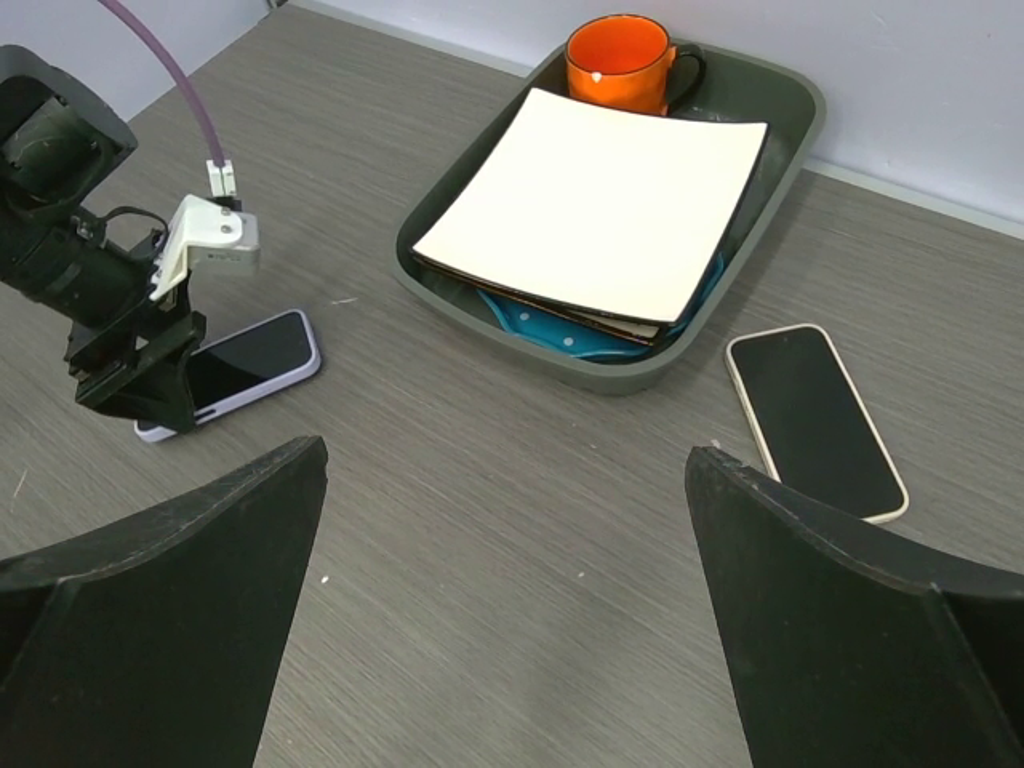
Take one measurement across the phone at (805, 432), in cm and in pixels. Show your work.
Actual size ≈ 8.0 cm
Edge pixels: (761, 455), (863, 404)
Size in pixels = √((863 − 761)² + (455 − 404)²) = 114 px
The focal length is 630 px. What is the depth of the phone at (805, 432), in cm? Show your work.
Depth = focal length × actual size ÷ size in pixels = 630 × 8.0 ÷ 114 = 44.2 cm
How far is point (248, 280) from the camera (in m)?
0.57
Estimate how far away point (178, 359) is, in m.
0.42
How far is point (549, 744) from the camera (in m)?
0.36
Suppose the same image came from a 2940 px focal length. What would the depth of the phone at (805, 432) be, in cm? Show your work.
Depth = focal length × actual size ÷ size in pixels = 2940 × 8.0 ÷ 114 = 206.3 cm
